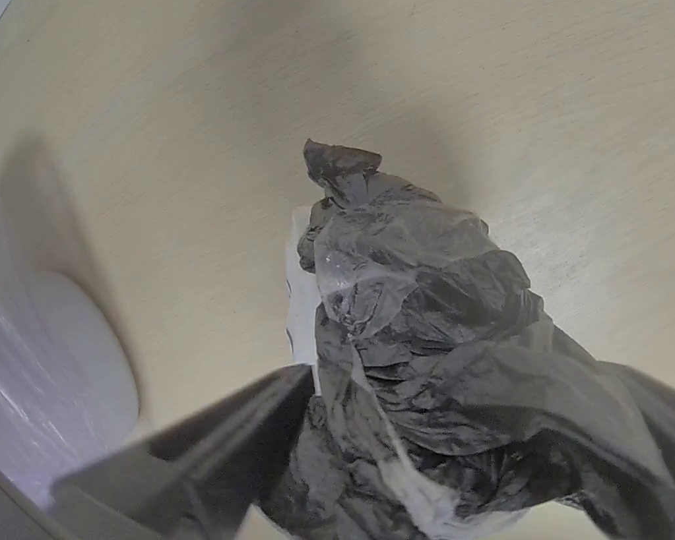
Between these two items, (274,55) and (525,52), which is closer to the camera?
(525,52)

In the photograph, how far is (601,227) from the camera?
0.535 feet

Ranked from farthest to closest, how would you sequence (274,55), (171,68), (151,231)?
(151,231)
(171,68)
(274,55)

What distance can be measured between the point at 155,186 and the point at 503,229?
0.806ft

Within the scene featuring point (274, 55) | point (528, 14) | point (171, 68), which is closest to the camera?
point (528, 14)

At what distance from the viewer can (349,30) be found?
176 millimetres

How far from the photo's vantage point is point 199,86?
21.7 cm

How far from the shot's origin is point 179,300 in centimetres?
27.0

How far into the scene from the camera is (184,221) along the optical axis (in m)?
0.248

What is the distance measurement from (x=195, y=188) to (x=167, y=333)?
0.123m

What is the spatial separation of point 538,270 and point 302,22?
0.214 meters

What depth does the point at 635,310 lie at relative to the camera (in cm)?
17.0

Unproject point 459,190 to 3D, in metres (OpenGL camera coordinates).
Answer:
(0.069, 0.044, -0.183)

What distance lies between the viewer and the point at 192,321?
27.2cm

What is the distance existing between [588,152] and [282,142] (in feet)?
0.618

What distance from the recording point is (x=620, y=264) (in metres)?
0.166

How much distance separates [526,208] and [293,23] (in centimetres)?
18.6

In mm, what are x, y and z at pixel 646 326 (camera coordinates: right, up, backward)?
(200, -49, -171)

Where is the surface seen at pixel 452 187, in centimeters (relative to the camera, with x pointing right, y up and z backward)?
(6.5, 4.6, -18.4)

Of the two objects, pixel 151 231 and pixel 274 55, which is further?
pixel 151 231

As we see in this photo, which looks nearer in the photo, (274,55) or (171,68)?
(274,55)

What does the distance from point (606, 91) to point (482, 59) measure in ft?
0.263

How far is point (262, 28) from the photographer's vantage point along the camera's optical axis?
192 millimetres
